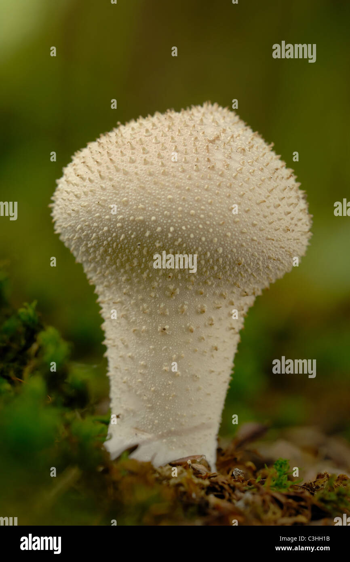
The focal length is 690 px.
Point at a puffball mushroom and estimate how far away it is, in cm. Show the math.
Position in the image: (178, 305)
Edges: (156, 465), (192, 108)
Size in the image = sqrt((192 - 156)^2 + (465 - 108)^2) = 359 px
Physical size: about 5.9 cm
Distance = focal length * physical size / size in the image = 690 * 5.9 / 359 = 11.3 cm
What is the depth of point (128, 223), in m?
0.107
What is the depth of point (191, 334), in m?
0.118
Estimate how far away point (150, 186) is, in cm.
10.5
